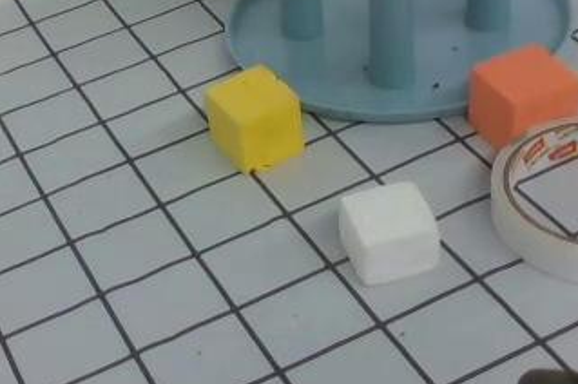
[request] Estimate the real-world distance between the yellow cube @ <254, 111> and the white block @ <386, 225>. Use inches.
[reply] roughly 3.8 inches
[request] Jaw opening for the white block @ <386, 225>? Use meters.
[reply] Close to 0.041 meters.
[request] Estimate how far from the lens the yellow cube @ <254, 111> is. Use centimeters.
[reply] Maybe 52.8 centimeters.
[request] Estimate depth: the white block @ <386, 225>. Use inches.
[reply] Roughly 18.3 inches from the viewpoint.
